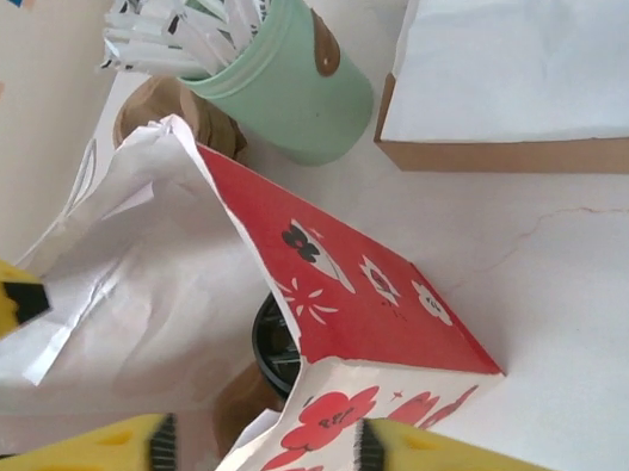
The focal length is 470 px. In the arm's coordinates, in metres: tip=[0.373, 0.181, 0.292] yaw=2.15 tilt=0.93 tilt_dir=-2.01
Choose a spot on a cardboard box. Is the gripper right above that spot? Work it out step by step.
Cardboard box: pixel (516, 91)
Where the gripper would land: (506, 418)
Offset right in the image ≈ 0.040 m
Offset up in the image ≈ 0.207 m
Image right, in the arm's axes = (cos(yaw), sin(yaw)) = (cos(2.15), sin(2.15)) = (-0.547, 0.837)
Image up, in the arm's axes = (-sin(yaw), cos(yaw)) = (-0.837, -0.547)
Move = offset right · image right + offset up · image up = 0.040 · (-0.547, 0.837) + 0.207 · (-0.837, -0.547) = (-0.195, -0.080) m
Target = tip + move = (0.373, 0.181) + (-0.195, -0.080) = (0.178, 0.101) m
Length of the move = √((-0.195)² + (-0.080)²) = 0.211 m
Lined up (within 0.02 m)? 0.211 ≥ 0.02, so no
